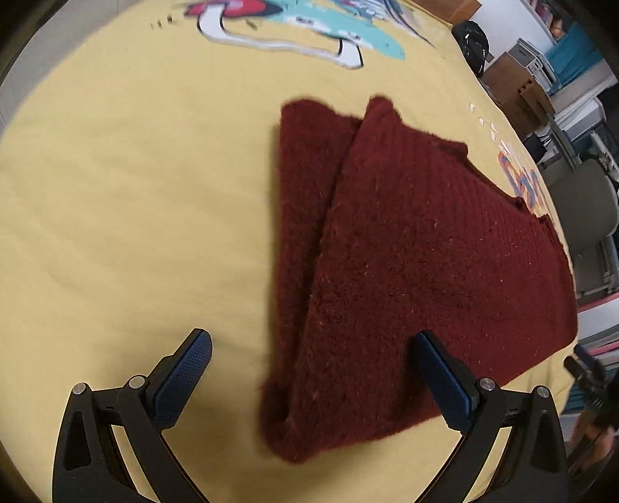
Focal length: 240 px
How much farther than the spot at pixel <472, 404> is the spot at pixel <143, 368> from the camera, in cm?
3.8 cm
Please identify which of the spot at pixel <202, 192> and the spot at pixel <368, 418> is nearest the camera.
the spot at pixel <368, 418>
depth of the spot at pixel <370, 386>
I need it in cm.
10.3 cm
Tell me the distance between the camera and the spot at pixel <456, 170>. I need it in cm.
18.3 cm
